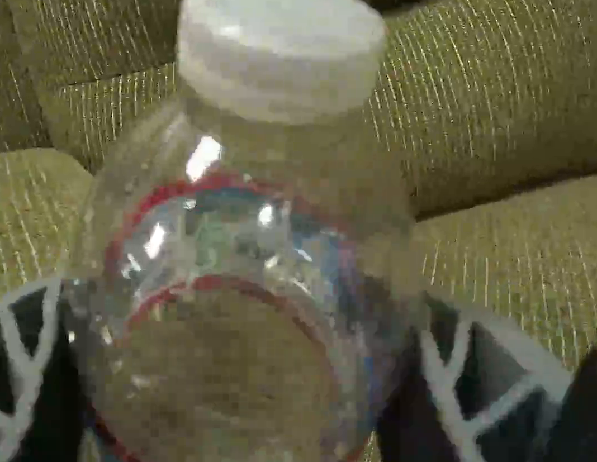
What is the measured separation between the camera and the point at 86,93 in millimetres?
488

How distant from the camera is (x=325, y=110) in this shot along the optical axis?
7.2 centimetres

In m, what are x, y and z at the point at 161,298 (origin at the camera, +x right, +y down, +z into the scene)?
(-0.019, 0.010, 0.077)

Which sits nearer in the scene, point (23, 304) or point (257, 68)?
point (257, 68)

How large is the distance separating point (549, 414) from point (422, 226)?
454 millimetres

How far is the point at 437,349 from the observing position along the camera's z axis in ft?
0.310

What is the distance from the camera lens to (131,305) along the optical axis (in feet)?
0.260

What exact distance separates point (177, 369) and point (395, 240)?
1.48 inches

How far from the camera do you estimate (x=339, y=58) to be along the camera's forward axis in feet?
0.223

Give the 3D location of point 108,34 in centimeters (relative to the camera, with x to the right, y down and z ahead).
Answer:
(-17.5, -17.8, 46.9)

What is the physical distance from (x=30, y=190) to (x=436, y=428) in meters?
0.334

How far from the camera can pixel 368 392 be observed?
3.49 inches

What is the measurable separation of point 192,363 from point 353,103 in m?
0.043

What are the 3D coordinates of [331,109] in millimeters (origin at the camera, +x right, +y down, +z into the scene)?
(5, -16, 72)

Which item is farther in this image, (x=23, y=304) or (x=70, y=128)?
(x=70, y=128)

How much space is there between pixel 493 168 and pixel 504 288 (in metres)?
0.167

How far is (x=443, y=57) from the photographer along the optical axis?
19.88 inches

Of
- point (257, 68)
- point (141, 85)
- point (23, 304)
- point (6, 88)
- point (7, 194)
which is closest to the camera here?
point (257, 68)

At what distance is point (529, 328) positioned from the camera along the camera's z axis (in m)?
0.366

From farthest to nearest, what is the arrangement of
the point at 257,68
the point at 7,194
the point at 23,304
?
1. the point at 7,194
2. the point at 23,304
3. the point at 257,68

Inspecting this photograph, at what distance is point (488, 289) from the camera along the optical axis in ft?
1.334

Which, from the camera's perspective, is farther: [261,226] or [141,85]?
[141,85]
